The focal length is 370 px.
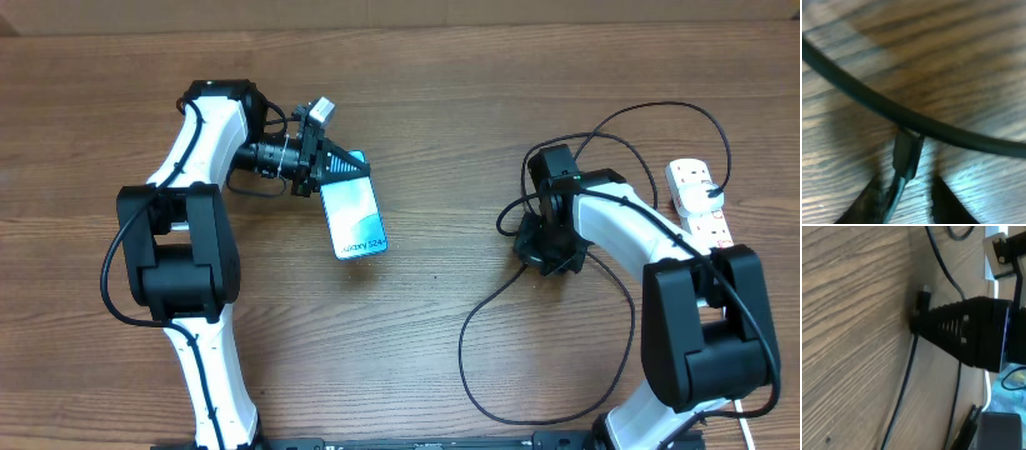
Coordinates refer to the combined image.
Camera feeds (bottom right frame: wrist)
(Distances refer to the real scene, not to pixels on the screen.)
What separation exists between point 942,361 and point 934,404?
57 mm

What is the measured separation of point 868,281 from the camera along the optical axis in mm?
304

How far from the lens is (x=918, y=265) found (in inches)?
15.05

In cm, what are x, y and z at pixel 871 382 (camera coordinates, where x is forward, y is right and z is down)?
(33.1, -3.5, 3.9)

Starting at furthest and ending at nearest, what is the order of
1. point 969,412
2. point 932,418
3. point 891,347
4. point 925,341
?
1. point 969,412
2. point 932,418
3. point 925,341
4. point 891,347

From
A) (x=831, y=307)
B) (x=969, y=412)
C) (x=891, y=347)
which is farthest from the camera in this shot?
(x=969, y=412)

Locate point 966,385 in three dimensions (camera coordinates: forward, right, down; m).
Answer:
(0.617, 0.089, 0.081)

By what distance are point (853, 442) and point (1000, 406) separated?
0.921 metres

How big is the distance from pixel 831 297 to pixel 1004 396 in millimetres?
974

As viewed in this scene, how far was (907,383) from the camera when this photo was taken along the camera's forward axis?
0.392 m

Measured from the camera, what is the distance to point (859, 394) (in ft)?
1.038

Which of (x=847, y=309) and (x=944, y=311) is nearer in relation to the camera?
(x=847, y=309)

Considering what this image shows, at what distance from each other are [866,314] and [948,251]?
0.600ft

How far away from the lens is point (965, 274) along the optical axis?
52.3 cm

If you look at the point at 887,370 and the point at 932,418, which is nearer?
the point at 887,370

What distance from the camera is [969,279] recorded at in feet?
1.800

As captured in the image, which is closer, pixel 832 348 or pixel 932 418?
pixel 832 348

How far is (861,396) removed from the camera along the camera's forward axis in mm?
321

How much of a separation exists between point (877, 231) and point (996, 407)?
968 millimetres

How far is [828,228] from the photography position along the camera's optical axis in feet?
0.832

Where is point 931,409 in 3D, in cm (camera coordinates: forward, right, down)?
(47.8, 2.3, 9.3)

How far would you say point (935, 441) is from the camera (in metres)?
0.517

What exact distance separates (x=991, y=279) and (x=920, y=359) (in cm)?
26.6
